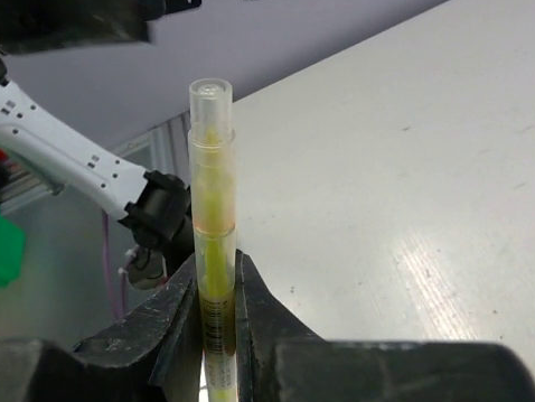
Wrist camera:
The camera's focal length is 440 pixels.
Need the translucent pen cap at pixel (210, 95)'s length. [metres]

0.013 metres.

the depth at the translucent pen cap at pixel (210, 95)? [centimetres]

8.3 centimetres.

